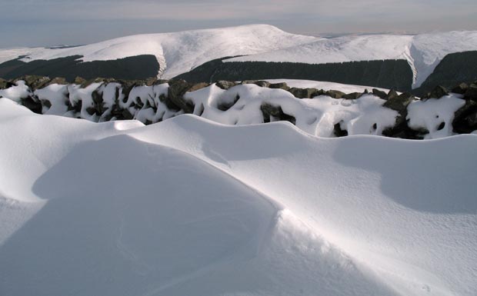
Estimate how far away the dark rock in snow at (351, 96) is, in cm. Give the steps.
Edge pixels: (342, 98), (363, 93)
True size ~ 33.8 cm
Size in pixels = sqrt((363 - 342)**2 + (98 - 93)**2) = 22 px
Focal length ~ 340 px
Depth = focal length * true size / size in pixels = 340 * 33.8 / 22 = 522.4 cm
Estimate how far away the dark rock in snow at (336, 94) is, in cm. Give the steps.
Edge pixels: (325, 91), (344, 95)
True size ~ 30.3 cm
Size in pixels = sqrt((344 - 325)**2 + (95 - 91)**2) = 19 px
Depth = focal length * true size / size in pixels = 340 * 30.3 / 19 = 542.2 cm
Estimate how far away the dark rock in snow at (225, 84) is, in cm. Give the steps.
Edge pixels: (215, 82), (237, 84)
True size ~ 40.4 cm
Size in pixels = sqrt((237 - 215)**2 + (84 - 82)**2) = 22 px
Depth = focal length * true size / size in pixels = 340 * 40.4 / 22 = 624.4 cm
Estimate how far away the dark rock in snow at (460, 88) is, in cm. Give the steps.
Edge pixels: (452, 92), (468, 83)
True size ~ 24.3 cm
Size in pixels = sqrt((468 - 452)**2 + (92 - 83)**2) = 18 px
Depth = focal length * true size / size in pixels = 340 * 24.3 / 18 = 459.0 cm
